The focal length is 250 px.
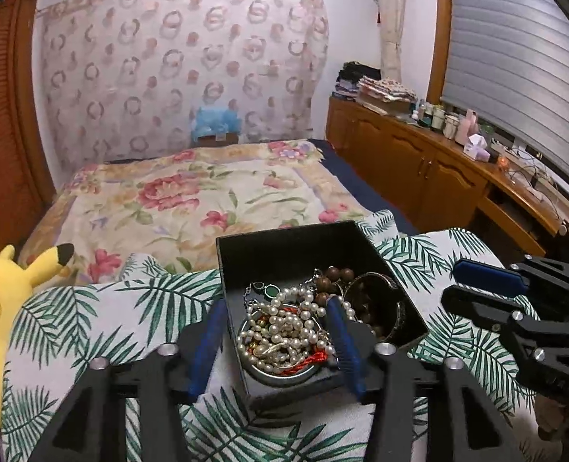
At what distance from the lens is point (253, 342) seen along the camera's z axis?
0.173 metres

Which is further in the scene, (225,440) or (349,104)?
(349,104)

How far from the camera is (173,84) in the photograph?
1.427 m

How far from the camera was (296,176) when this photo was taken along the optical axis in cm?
105.2

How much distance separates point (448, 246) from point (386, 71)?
1899 millimetres

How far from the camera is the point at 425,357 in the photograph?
0.175m

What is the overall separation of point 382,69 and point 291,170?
55.15 inches

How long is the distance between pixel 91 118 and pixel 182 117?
751 millimetres

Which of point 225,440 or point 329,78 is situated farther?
point 329,78

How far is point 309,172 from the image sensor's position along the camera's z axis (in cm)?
109.4

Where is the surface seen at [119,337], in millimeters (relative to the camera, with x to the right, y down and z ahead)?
(-144, 92, 163)

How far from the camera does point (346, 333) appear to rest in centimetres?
8.8

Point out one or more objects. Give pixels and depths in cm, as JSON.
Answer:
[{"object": "palm-print cloth", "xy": [126, 308], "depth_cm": 18.7}, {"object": "black jewelry box", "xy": [297, 245], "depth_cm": 21.5}]

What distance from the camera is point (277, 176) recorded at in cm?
102.9

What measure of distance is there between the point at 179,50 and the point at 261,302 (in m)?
1.891

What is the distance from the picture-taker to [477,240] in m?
0.322

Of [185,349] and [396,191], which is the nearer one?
[185,349]

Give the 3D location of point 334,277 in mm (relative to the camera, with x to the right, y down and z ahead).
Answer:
(44, 41, 210)
